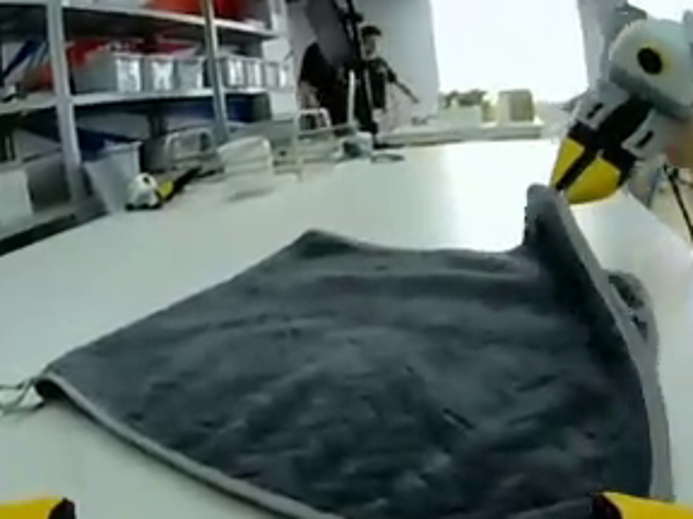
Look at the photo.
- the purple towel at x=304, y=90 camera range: no purple towel in view
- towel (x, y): x=369, y=390
